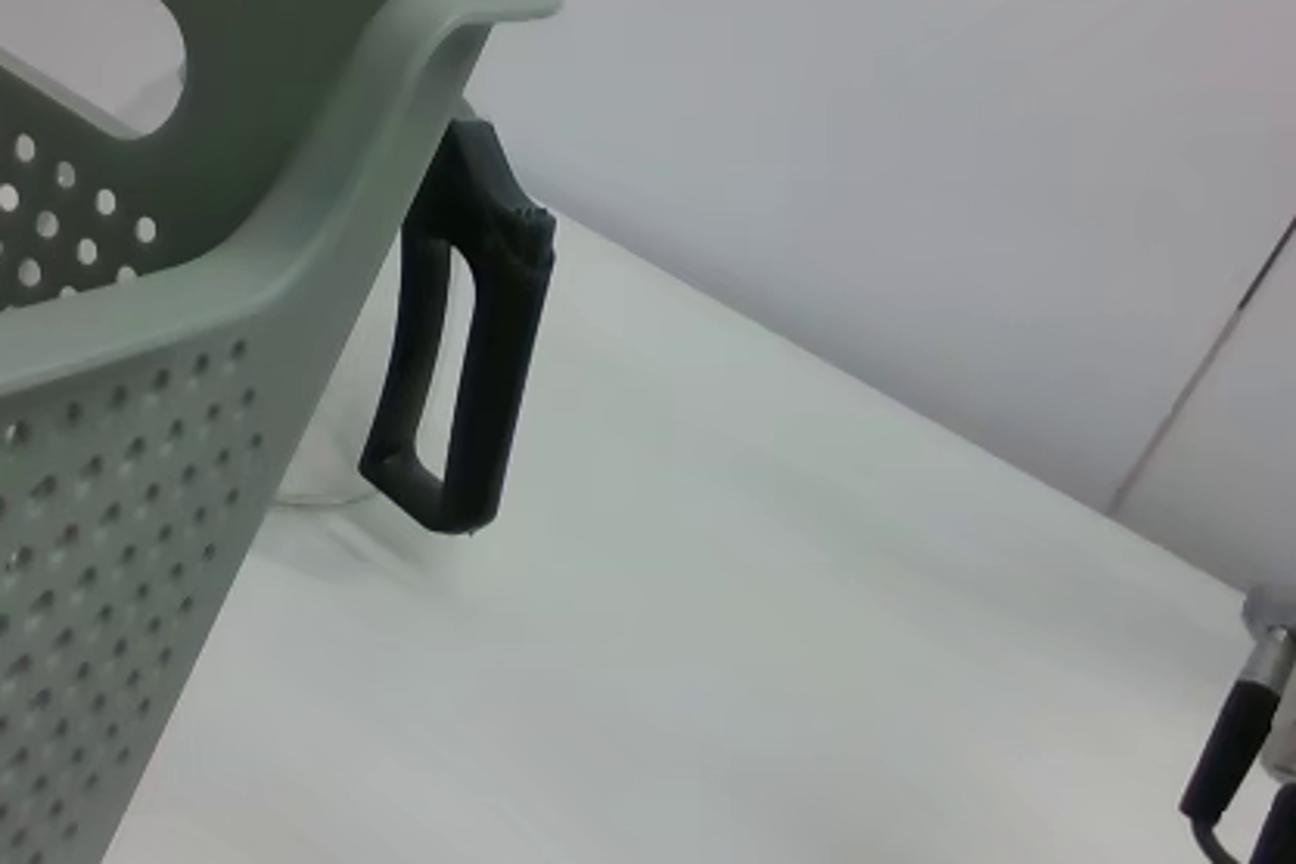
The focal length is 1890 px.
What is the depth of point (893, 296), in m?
0.88
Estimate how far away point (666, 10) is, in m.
0.88
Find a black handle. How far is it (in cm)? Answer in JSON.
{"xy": [470, 212], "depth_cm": 48.3}
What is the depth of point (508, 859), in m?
0.43
